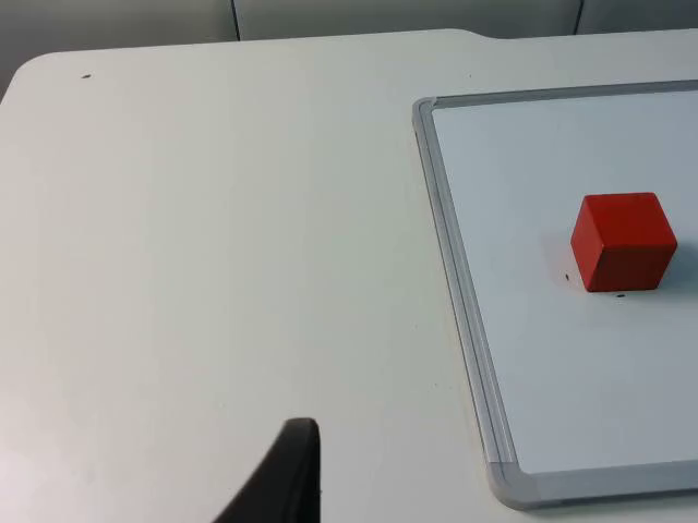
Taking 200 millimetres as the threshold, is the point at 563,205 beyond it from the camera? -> Yes.
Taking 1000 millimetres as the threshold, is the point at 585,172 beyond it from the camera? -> No.
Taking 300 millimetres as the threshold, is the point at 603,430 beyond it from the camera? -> Yes.
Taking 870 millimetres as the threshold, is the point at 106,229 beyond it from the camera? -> No.
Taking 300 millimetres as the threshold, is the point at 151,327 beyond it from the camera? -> Yes.
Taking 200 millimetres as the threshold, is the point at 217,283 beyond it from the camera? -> Yes.
